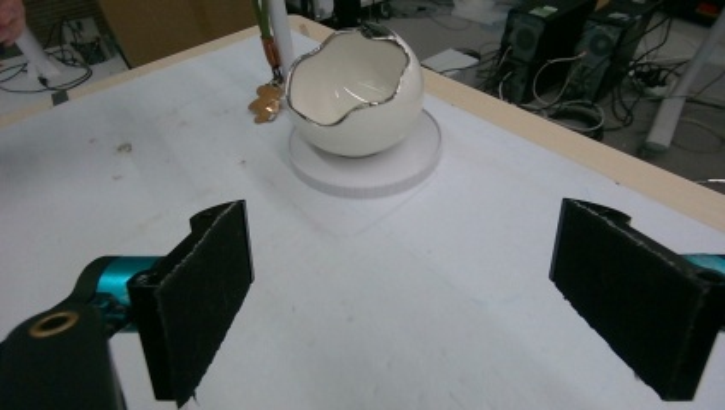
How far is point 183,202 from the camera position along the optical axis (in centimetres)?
36.8

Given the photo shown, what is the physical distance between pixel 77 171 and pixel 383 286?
372 mm

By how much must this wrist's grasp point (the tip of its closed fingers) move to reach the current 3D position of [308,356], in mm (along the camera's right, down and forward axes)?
(-45, 97, 141)

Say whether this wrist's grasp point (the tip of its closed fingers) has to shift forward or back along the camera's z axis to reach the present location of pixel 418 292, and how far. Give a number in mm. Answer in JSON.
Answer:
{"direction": "forward", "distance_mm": 170}

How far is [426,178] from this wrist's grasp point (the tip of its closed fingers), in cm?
26.5

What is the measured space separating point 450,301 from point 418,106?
0.578 feet

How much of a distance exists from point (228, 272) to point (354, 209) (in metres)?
0.263

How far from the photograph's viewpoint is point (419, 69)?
335 millimetres

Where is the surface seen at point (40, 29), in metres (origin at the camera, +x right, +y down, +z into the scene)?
(-1.609, -0.874, 1.849)

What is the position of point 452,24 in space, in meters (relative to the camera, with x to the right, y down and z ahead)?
(0.543, -1.083, 2.228)

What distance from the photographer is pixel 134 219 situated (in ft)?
1.168

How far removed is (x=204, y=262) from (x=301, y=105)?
313 mm

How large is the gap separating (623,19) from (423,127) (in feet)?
4.740

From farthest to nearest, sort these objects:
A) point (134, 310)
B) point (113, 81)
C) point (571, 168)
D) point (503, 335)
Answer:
point (113, 81) > point (571, 168) > point (503, 335) > point (134, 310)

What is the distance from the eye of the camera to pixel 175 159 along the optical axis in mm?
418

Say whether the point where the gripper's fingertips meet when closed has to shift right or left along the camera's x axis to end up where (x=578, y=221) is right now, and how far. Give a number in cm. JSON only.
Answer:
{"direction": "right", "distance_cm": 4.2}

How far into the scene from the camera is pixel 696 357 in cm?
6.3

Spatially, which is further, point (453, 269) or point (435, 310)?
point (453, 269)

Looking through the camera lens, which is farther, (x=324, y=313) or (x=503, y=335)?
(x=324, y=313)

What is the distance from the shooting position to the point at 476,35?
6.941ft

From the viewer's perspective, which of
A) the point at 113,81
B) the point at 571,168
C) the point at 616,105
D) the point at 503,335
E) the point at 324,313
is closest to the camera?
the point at 503,335

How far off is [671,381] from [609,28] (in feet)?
5.609

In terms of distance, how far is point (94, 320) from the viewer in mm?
57

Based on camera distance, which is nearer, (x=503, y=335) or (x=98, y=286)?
(x=98, y=286)

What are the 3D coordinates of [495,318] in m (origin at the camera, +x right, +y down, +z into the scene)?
(0.095, 0.081, 0.264)

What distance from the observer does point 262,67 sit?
565 millimetres

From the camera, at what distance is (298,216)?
0.346 m
